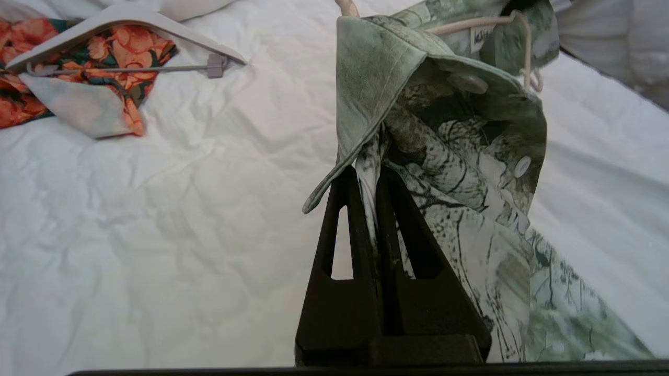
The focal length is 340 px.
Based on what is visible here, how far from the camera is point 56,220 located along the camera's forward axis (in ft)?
1.689

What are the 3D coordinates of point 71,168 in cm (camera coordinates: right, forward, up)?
(-45.3, 57.7, 4.5)

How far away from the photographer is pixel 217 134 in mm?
579

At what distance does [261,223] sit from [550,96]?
19.27 inches

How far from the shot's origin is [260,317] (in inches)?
15.87

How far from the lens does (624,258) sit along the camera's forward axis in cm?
39.8

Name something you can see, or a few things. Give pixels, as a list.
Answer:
- collar (364,101)

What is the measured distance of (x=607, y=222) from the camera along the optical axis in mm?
425

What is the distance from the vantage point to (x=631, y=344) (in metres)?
0.349

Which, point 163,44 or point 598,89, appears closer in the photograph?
point 598,89

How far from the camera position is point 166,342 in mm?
397

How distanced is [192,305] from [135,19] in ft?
2.006

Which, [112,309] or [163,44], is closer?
[112,309]

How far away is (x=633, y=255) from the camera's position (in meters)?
0.399

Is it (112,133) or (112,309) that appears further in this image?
(112,133)

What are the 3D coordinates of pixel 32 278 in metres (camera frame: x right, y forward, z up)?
(-0.416, 0.463, -0.115)

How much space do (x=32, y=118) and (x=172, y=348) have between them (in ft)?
1.916

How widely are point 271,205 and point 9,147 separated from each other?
1.748ft
